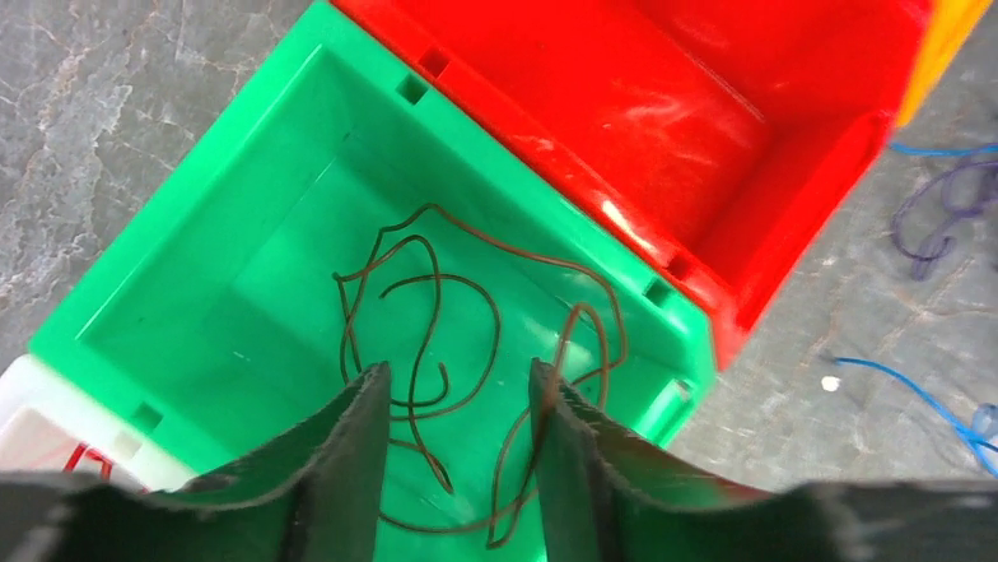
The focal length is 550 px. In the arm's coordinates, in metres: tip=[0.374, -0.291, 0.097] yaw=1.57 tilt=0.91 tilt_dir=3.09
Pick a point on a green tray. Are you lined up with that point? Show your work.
Green tray: at (194, 330)
Going straight down, the gripper lands at: (448, 360)
Gap right in the image ≈ -0.097 m
Gap up in the image ≈ 0.013 m
Image right, in the arm's axes = (cos(yaw), sin(yaw)) = (cos(1.57), sin(1.57)) = (0.001, 1.000)
Image up, in the arm's axes = (-sin(yaw), cos(yaw)) = (-1.000, 0.001)
Move = gap right × image right + gap up × image up = -0.097 × (0.001, 1.000) + 0.013 × (-1.000, 0.001) = (-0.013, -0.097) m
New position = tip + move = (0.374, -0.291) + (-0.013, -0.097) = (0.361, -0.388) m
Length of the move = √((-0.013)² + (-0.097)²) = 0.098 m
Lined up (within 0.02 m)? 0.098 ≥ 0.02, so no
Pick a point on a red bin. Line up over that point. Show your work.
Red bin: at (695, 111)
Going straight down, the gripper lands at: (448, 360)
Gap right in the image ≈ 0.107 m
Gap up in the image ≈ 0.107 m
Image right, in the arm's axes = (cos(yaw), sin(yaw)) = (cos(1.57), sin(1.57)) = (0.001, 1.000)
Image up, in the arm's axes = (-sin(yaw), cos(yaw)) = (-1.000, 0.001)
Move = gap right × image right + gap up × image up = 0.107 × (0.001, 1.000) + 0.107 × (-1.000, 0.001) = (-0.107, 0.107) m
New position = tip + move = (0.374, -0.291) + (-0.107, 0.107) = (0.267, -0.184) m
Length of the move = √((-0.107)² + 0.107²) = 0.151 m
Lined up before the move (within 0.02 m)? 0.151 ≥ 0.02, so no
